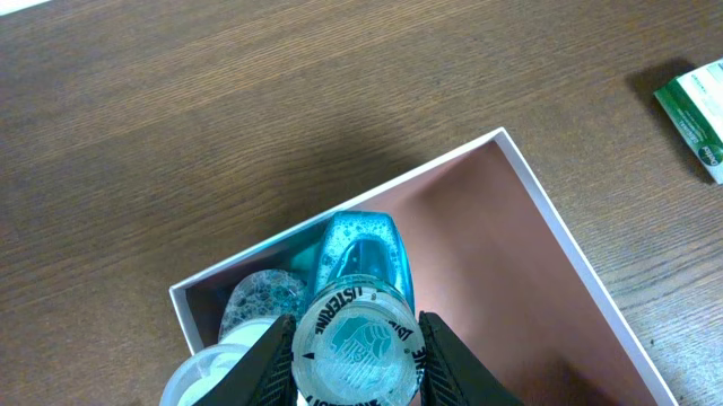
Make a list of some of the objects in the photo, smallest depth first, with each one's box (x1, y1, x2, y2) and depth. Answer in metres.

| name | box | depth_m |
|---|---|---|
| clear plastic bottle | [293, 212, 425, 406] | 0.079 |
| white box | [169, 129, 677, 405] | 0.274 |

